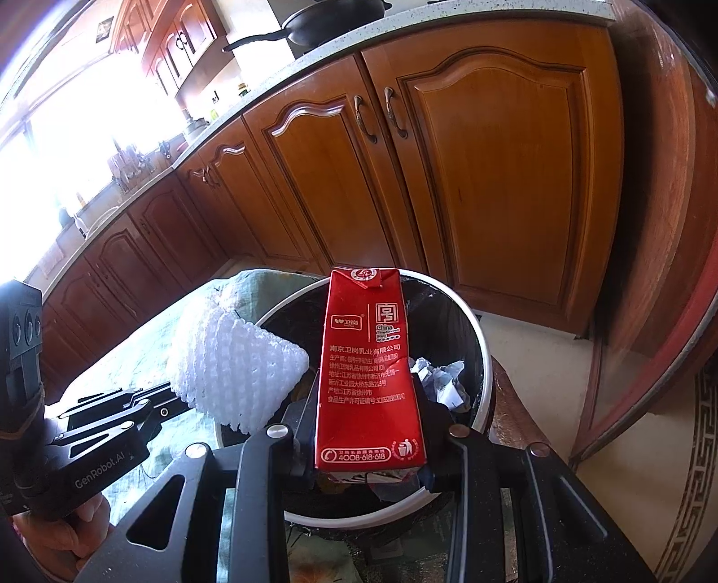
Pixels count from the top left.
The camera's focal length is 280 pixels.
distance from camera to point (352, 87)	42.1 centimetres.
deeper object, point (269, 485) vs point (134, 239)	Point (134, 239).
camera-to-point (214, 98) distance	126.6 centimetres.
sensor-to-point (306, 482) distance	6.6 centimetres.
